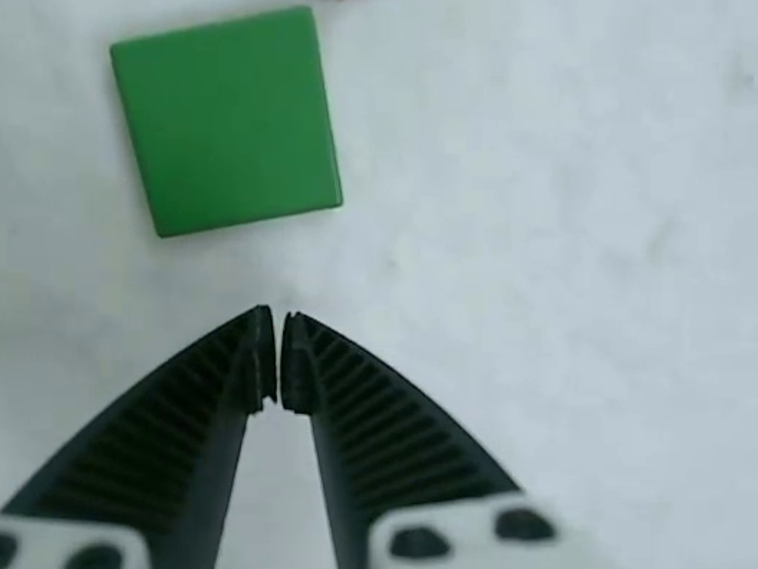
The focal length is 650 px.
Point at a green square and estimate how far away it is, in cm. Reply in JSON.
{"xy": [227, 119], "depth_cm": 11.3}
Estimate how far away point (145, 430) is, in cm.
9.4
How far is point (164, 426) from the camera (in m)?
0.095
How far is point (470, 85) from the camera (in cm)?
12.3
